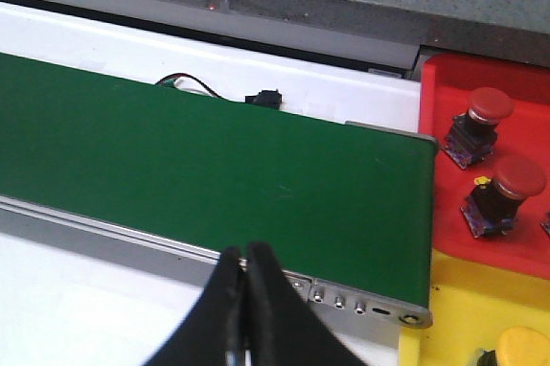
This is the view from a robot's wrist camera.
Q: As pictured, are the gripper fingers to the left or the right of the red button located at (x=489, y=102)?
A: left
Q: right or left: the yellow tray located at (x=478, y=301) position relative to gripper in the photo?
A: right
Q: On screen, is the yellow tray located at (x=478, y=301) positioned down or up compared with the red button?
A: down
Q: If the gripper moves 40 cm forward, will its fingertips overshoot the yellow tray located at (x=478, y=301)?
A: yes
